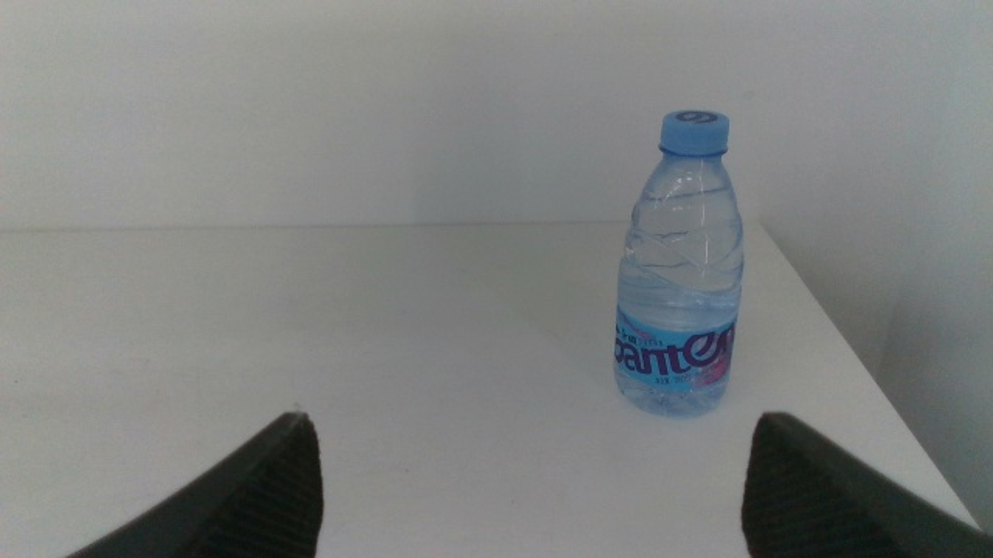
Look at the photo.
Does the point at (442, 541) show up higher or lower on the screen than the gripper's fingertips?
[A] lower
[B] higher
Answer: A
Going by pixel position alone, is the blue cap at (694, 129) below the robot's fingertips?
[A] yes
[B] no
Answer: B
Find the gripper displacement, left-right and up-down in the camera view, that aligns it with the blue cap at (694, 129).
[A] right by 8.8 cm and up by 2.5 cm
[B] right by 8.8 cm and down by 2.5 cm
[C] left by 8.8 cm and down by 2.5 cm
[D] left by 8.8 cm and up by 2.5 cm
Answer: A
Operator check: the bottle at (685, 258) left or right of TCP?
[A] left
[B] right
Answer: B
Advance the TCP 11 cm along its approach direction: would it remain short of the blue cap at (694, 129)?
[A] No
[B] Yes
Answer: B
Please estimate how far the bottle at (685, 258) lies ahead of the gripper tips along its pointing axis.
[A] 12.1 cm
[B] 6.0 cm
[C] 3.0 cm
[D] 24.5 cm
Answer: D
